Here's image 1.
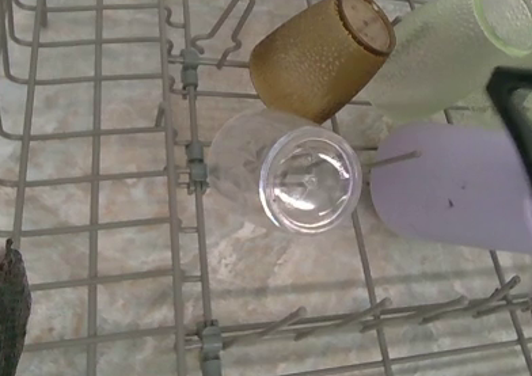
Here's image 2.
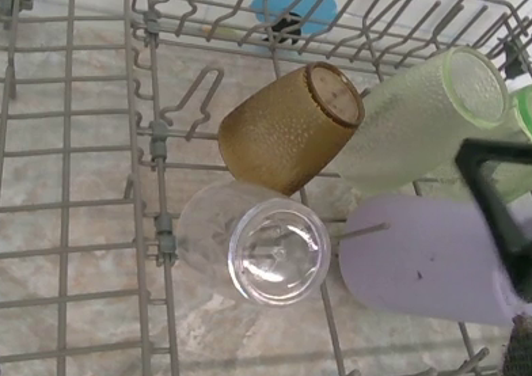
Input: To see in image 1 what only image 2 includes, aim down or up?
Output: up
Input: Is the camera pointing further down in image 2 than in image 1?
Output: no
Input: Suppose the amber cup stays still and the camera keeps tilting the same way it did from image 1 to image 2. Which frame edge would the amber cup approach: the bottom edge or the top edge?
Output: the bottom edge
